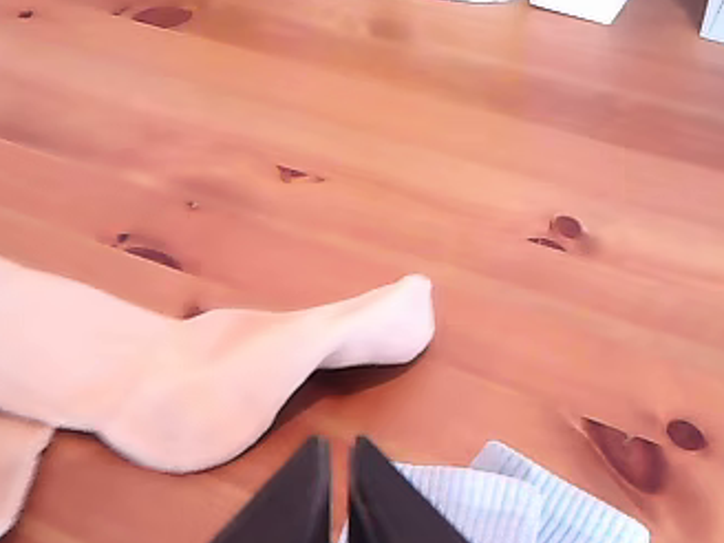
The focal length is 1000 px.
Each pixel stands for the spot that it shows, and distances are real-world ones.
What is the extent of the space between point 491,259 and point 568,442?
4.29 inches

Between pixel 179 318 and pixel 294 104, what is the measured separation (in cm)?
17.9

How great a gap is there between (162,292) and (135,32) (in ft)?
0.796

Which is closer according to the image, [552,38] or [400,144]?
[400,144]

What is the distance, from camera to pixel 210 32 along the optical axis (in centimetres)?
63.6

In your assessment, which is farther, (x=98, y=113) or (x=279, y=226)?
(x=98, y=113)

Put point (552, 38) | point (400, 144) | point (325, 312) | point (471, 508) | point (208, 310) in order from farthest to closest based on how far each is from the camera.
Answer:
point (552, 38)
point (400, 144)
point (208, 310)
point (325, 312)
point (471, 508)

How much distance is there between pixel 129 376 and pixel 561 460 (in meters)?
0.178

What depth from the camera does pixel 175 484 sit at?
1.275ft

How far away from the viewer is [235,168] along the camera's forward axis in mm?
533

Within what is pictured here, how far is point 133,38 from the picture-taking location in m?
0.629

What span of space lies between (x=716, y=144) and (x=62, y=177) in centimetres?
35.1

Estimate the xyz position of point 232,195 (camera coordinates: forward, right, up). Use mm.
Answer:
(516, -67, 40)

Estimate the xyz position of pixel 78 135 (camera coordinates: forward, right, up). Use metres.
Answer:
(0.556, -0.160, 0.076)

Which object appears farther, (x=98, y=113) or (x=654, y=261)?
(x=98, y=113)

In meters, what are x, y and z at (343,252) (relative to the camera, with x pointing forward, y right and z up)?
(0.485, -0.009, 0.009)

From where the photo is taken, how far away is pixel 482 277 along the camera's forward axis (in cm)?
47.3

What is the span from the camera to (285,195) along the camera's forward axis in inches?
20.31

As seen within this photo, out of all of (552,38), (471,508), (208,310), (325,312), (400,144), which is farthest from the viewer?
(552,38)

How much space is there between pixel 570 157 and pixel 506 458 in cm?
21.1

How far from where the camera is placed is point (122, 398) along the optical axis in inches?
15.74

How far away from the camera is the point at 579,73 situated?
1.964ft

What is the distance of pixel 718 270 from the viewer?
47.5cm
